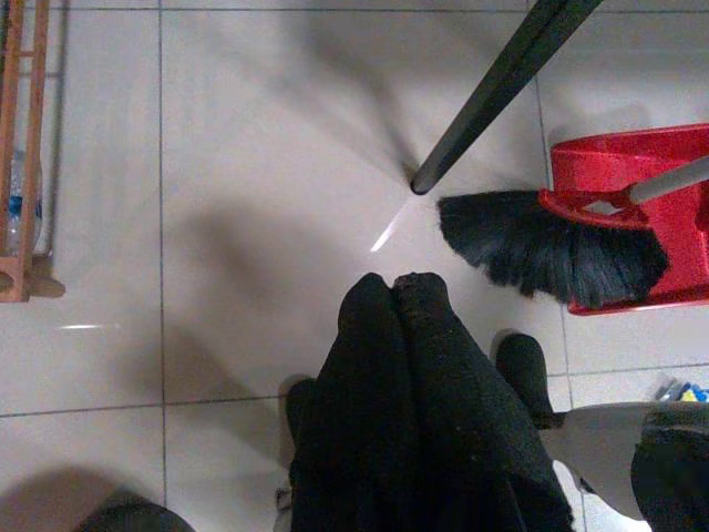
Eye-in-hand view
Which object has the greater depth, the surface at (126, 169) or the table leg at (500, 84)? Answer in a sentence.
From the camera's viewpoint, the farther of the surface at (126, 169) and the table leg at (500, 84) is the surface at (126, 169).
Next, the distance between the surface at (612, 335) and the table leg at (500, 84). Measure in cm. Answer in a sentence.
Measured point to point, the surface at (612, 335) and the table leg at (500, 84) are 45.6 cm apart.
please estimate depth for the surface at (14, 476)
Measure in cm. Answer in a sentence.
The surface at (14, 476) appears at a camera distance of 56.4 cm.
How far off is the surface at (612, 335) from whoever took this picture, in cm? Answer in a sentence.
The image puts the surface at (612, 335) at a depth of 64.0 cm.
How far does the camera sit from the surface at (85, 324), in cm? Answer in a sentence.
The range from the camera to the surface at (85, 324) is 58.3 cm.
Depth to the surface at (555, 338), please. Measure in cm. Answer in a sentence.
The camera sees the surface at (555, 338) at a depth of 63.3 cm.
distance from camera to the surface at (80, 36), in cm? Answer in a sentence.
Along the camera's viewing axis, the surface at (80, 36) is 60.8 cm out.
